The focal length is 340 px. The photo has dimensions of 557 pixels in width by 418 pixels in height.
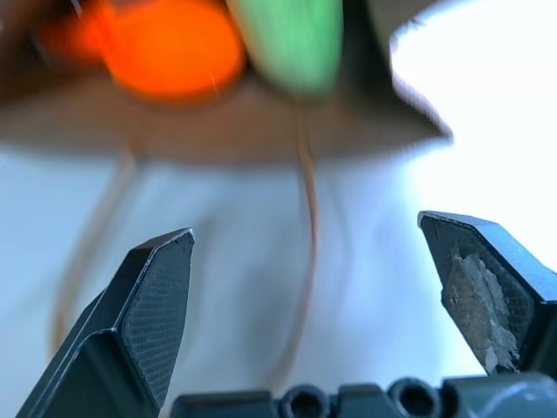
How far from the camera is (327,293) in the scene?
11.9 centimetres

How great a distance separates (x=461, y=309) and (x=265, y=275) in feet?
0.206

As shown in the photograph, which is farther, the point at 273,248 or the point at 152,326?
the point at 273,248

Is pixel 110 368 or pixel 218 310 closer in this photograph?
pixel 110 368

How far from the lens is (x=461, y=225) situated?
8.1cm

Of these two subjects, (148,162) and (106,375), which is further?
(148,162)

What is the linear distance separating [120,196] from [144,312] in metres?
0.083

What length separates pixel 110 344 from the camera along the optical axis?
60 millimetres

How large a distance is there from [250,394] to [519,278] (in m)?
0.054

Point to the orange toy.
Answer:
(170, 49)

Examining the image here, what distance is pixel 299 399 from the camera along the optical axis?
0.061m

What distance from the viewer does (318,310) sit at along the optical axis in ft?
0.383

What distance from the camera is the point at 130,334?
0.207 feet

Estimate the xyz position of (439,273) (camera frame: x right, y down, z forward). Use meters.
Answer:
(0.046, 0.018, 0.093)

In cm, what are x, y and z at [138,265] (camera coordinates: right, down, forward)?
(-2.8, 1.3, 7.4)

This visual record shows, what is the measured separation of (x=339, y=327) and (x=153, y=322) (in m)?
0.065

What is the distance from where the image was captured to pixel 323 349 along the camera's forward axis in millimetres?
111

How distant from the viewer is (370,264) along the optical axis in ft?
0.410
